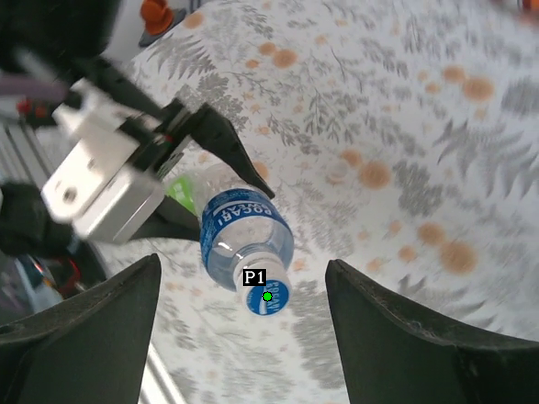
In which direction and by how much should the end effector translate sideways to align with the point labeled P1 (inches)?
0.5 in to the right
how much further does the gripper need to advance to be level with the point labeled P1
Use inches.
0.6 in
